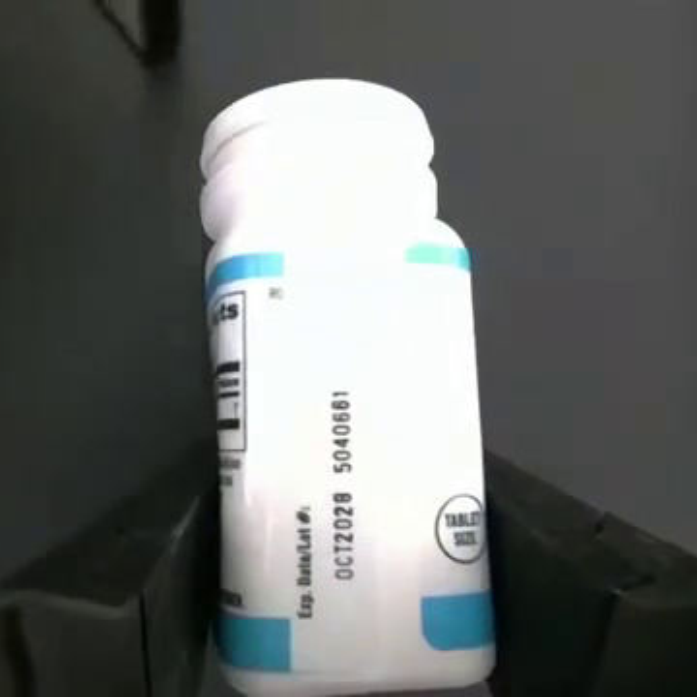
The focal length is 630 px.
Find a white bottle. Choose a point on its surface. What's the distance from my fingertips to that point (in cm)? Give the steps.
Where the fingertips would meet: pixel (326, 456), depth ~ 10.9 cm
White bottle: pixel (355, 589), depth ~ 7.3 cm
Ahead = object depth - fingertip depth = 7.3 - 10.9 = -3.6 cm
Right of the fingertips ~ 0.0 cm
Down from the fingertips ~ 1.0 cm
Straight-line distance = sqrt(ahead**2 + right**2 + down**2) = sqrt((-3.6)**2 + 0.0**2 + 1.0**2) = 3.7 cm
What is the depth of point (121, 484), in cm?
14.9
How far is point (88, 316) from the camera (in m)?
0.155
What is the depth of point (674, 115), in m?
0.184
